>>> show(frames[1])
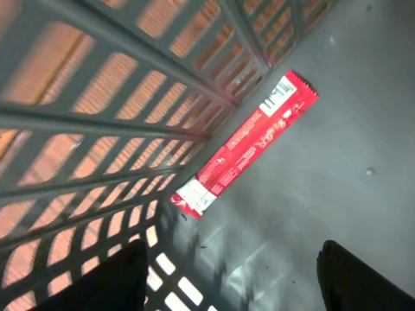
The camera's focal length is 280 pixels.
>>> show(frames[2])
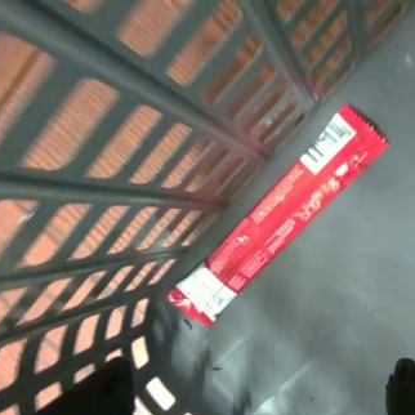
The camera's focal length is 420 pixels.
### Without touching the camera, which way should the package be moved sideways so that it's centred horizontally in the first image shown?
Left

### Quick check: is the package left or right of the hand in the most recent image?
Right

